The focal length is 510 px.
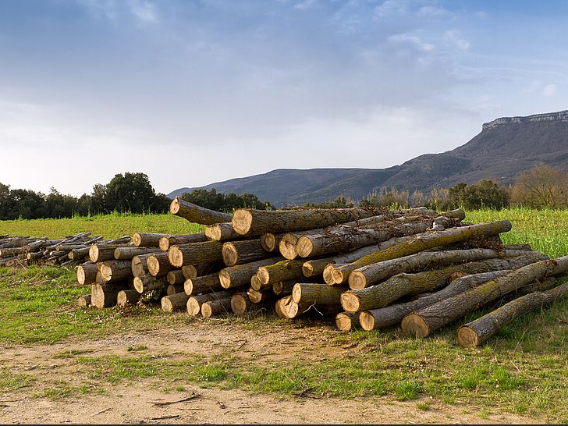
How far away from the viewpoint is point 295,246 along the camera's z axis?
8270 mm

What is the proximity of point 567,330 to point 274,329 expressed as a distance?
4084 mm

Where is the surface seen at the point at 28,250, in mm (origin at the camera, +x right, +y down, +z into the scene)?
(-7384, 1100, 14942)

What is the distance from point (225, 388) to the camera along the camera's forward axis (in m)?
5.14

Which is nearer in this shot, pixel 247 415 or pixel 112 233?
pixel 247 415

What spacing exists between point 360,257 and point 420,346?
227cm

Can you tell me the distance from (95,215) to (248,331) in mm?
25713

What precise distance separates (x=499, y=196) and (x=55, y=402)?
37.8m

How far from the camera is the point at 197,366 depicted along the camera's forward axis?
595 centimetres

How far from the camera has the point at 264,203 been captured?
2544 centimetres

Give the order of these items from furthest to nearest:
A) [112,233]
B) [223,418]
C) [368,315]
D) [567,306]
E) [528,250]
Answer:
1. [112,233]
2. [528,250]
3. [567,306]
4. [368,315]
5. [223,418]

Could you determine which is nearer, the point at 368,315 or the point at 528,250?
the point at 368,315

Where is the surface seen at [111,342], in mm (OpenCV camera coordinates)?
(-2487, 1870, 7416)

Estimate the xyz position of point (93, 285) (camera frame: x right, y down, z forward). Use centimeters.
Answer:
(-373, 142, 1007)

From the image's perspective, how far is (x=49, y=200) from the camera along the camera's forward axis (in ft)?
136

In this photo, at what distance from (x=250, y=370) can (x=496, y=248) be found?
6.36m

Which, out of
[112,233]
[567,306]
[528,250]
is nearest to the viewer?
[567,306]

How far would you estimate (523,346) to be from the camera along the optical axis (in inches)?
243

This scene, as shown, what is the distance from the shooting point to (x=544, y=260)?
29.5 feet

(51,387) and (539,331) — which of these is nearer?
(51,387)

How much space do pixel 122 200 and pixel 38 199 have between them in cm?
716

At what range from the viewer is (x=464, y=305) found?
6922 millimetres

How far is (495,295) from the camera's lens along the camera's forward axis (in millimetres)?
7418
